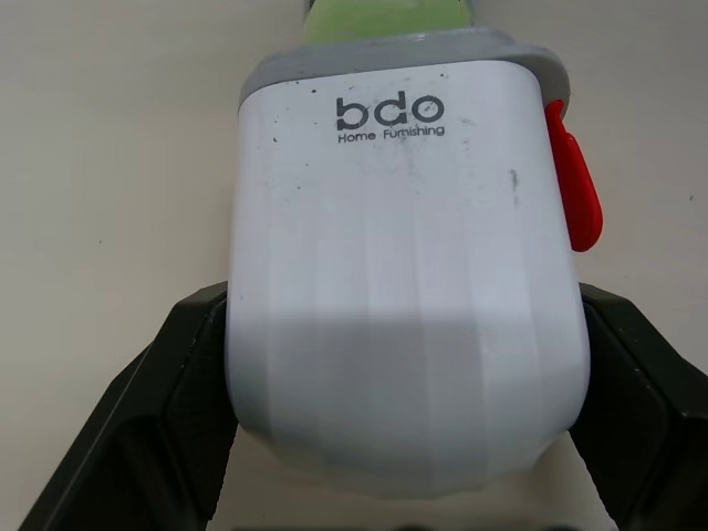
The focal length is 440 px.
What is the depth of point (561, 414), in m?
0.065
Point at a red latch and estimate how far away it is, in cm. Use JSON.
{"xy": [575, 184], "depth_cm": 8.5}
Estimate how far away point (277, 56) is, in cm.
8.7
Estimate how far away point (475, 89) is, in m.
0.077
